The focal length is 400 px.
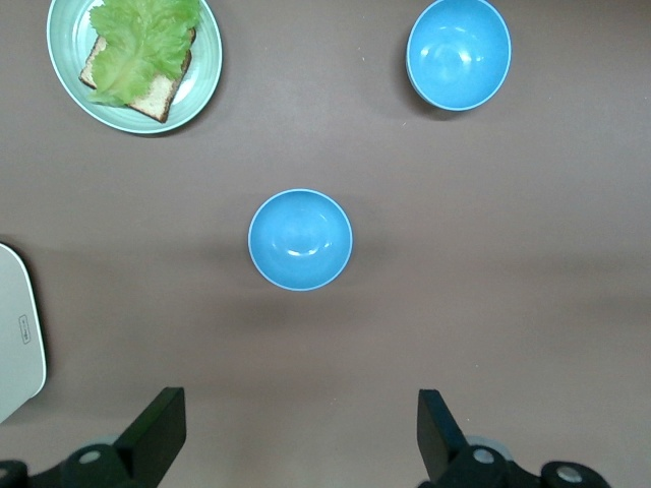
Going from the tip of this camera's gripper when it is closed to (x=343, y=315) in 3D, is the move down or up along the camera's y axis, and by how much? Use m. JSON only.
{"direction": "down", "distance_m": 0.039}

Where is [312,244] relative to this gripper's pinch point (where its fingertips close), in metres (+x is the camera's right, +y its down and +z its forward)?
(-0.012, -0.068, 0.384)

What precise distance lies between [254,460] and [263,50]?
2.010ft

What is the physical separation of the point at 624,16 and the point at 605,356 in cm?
52.2

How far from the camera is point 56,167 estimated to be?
51.3cm

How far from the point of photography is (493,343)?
632 millimetres

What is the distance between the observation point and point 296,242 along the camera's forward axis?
0.547 meters

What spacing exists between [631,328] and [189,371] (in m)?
0.720

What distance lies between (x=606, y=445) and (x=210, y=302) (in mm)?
734

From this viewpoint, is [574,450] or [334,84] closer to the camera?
[334,84]

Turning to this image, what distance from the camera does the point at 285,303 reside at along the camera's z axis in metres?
0.583

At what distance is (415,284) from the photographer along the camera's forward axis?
0.598 m

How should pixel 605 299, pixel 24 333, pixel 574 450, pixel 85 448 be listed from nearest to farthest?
pixel 85 448, pixel 24 333, pixel 605 299, pixel 574 450

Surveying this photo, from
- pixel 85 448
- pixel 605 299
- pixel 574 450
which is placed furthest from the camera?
pixel 574 450

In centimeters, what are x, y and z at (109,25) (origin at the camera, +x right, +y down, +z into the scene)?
(-25.7, -26.1, 45.7)

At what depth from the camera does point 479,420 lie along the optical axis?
25.96 inches

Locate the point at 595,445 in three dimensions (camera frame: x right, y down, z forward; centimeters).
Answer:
(47.5, 35.2, 69.6)

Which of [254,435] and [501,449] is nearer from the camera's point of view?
[254,435]

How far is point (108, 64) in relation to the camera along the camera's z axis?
0.466m

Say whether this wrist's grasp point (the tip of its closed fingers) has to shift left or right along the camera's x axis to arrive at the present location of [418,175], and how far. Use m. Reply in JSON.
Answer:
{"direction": "right", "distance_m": 0.139}

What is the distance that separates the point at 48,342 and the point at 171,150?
0.328 metres

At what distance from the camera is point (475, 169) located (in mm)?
571

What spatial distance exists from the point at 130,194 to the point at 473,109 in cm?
48.8

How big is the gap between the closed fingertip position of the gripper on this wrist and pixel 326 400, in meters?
0.491

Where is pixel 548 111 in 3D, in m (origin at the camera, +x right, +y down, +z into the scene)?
(0.318, -0.198, 0.565)

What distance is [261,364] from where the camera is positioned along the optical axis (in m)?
0.599
